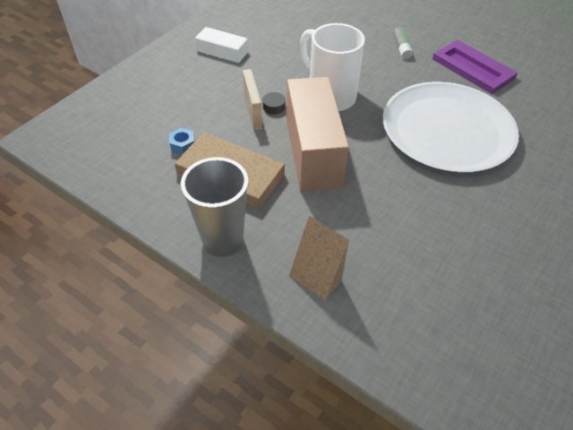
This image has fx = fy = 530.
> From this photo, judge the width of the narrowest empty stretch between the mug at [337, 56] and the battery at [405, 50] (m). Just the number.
0.112
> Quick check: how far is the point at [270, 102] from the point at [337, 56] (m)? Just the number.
0.117
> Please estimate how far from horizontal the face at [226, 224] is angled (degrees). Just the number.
84
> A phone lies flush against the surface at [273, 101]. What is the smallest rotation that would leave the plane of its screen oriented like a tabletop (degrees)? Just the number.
1
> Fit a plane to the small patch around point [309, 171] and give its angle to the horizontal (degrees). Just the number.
90
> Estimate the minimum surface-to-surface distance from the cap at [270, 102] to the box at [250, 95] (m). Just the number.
0.010
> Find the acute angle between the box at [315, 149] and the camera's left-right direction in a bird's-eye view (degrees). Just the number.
83
